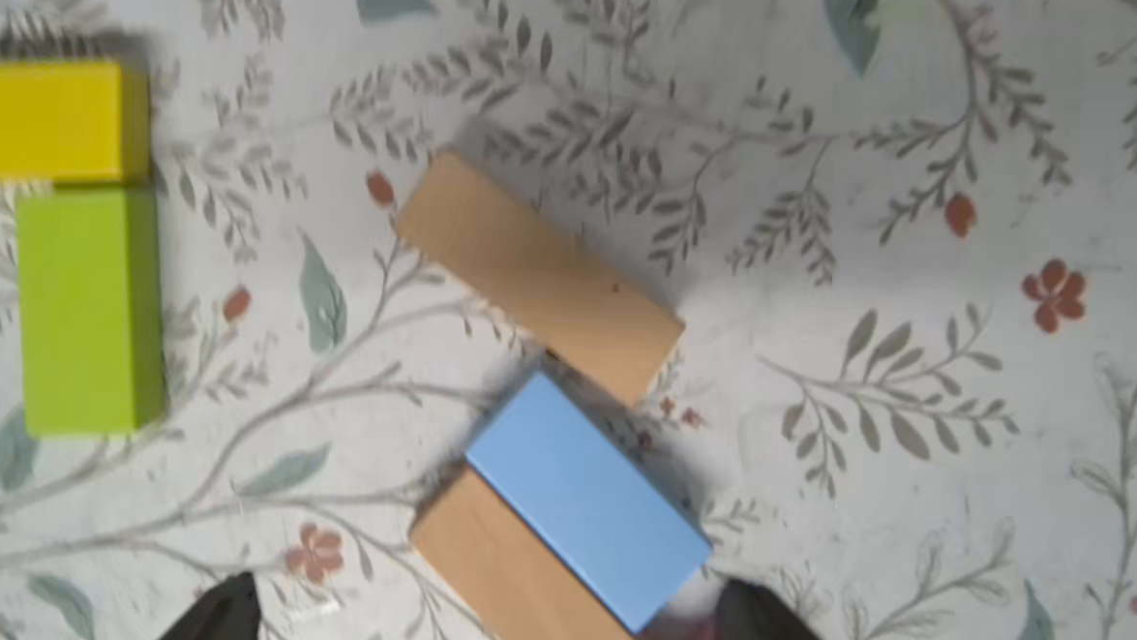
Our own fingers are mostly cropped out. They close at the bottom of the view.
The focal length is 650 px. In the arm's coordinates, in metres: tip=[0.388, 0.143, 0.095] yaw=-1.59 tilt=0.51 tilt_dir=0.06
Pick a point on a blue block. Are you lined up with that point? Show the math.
Blue block: pixel (552, 464)
Going straight down, the gripper lands at: (511, 474)
Error right in the image ≈ 0.010 m
Error up in the image ≈ 0.002 m
Image right, in the arm's axes = (cos(yaw), sin(yaw)) = (cos(-1.59), sin(-1.59)) = (-0.019, -1.000)
Image up, in the arm's axes = (-sin(yaw), cos(yaw)) = (1.000, -0.019)
Move = error right × image right + error up × image up = 0.010 × (-0.019, -1.000) + 0.002 × (1.000, -0.019) = (0.002, -0.010) m
Target = tip + move = (0.388, 0.143) + (0.002, -0.010) = (0.390, 0.133) m
Distance to move = √(0.002² + (-0.010)²) = 0.010 m
Lined up (within 0.02 m)? 0.010 < 0.02, so yes
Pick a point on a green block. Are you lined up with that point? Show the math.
Green block: pixel (87, 229)
Going straight down, the gripper lands at: (511, 474)
Error right in the image ≈ -0.111 m
Error up in the image ≈ 0.058 m
Image right, in the arm's axes = (cos(yaw), sin(yaw)) = (cos(-1.59), sin(-1.59)) = (-0.019, -1.000)
Image up, in the arm's axes = (-sin(yaw), cos(yaw)) = (1.000, -0.019)
Move = error right × image right + error up × image up = -0.111 × (-0.019, -1.000) + 0.058 × (1.000, -0.019) = (0.060, 0.110) m
Target = tip + move = (0.388, 0.143) + (0.060, 0.110) = (0.448, 0.253) m
Distance to move = √(0.060² + 0.110²) = 0.125 m
Lined up (within 0.02 m)? 0.125 ≥ 0.02, so no
